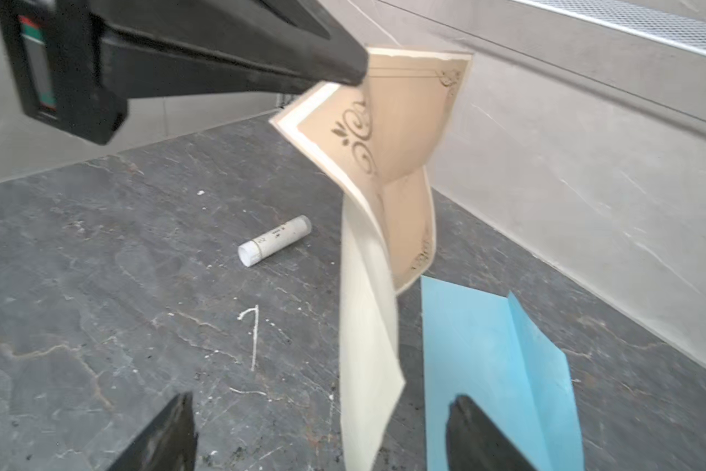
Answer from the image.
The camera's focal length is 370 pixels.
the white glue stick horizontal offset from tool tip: Left by 0.04 metres
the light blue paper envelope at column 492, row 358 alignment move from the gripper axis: Right by 0.18 metres / down by 0.23 metres
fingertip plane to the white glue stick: 0.33 metres
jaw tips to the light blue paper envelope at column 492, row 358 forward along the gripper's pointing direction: 0.22 metres
